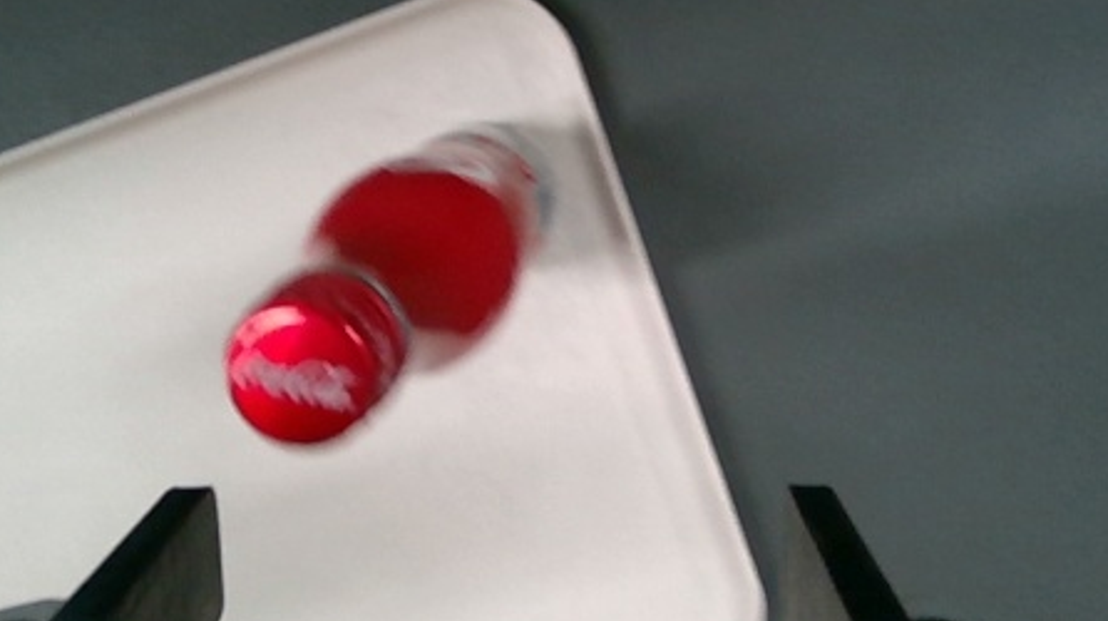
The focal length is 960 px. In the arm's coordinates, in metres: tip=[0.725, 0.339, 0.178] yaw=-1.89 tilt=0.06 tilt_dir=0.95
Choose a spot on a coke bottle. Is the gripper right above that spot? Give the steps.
Coke bottle: pixel (378, 289)
Going straight down, the gripper lands at: (557, 272)
Gap right in the image ≈ -0.028 m
Gap up in the image ≈ 0.027 m
Image right, in the arm's axes = (cos(yaw), sin(yaw)) = (cos(-1.89), sin(-1.89)) = (-0.314, -0.949)
Image up, in the arm's axes = (-sin(yaw), cos(yaw)) = (0.949, -0.314)
Move = gap right × image right + gap up × image up = -0.028 × (-0.314, -0.949) + 0.027 × (0.949, -0.314) = (0.034, 0.018) m
Goal = tip + move = (0.725, 0.339) + (0.034, 0.018) = (0.759, 0.357) m
Distance to move = √(0.034² + 0.018²) = 0.038 m
Lined up (within 0.02 m)? 0.038 ≥ 0.02, so no
